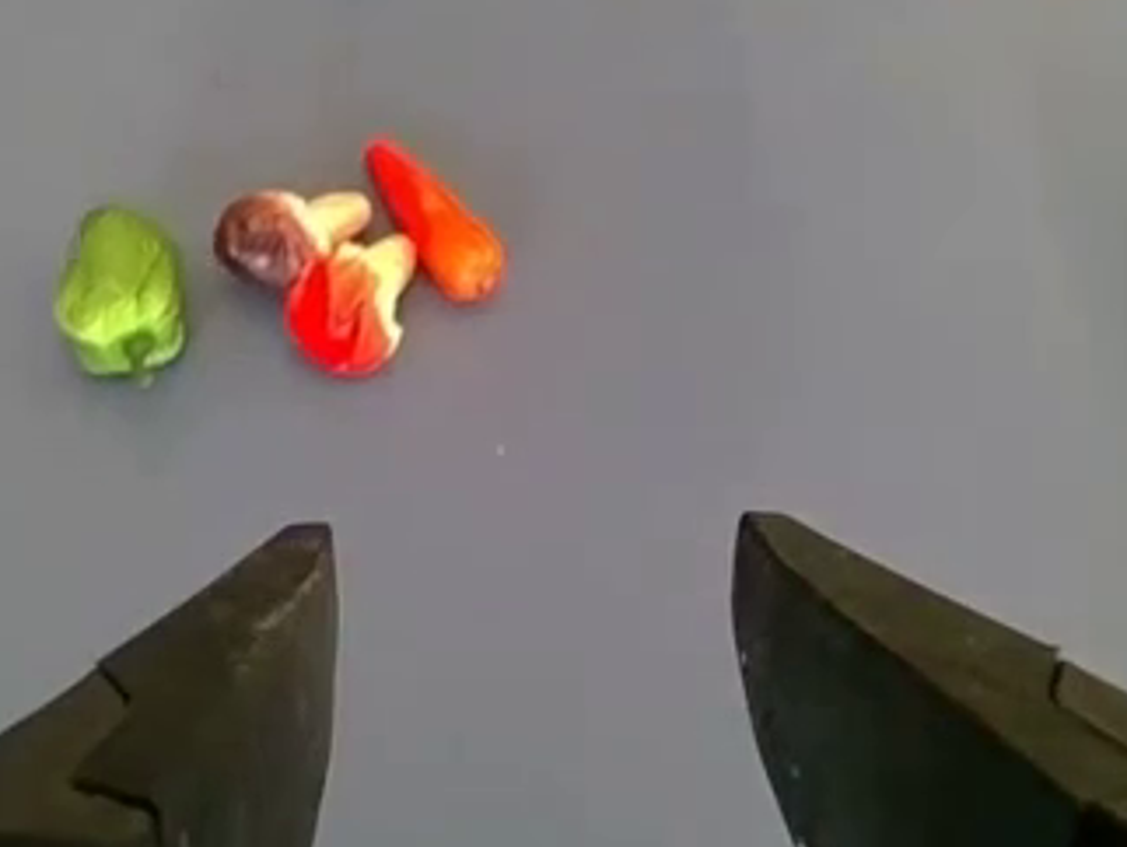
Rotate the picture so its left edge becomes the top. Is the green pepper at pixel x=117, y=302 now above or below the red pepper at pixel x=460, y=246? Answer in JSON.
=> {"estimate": "above"}
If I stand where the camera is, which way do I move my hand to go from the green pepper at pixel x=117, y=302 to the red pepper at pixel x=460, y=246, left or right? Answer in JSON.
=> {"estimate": "right"}
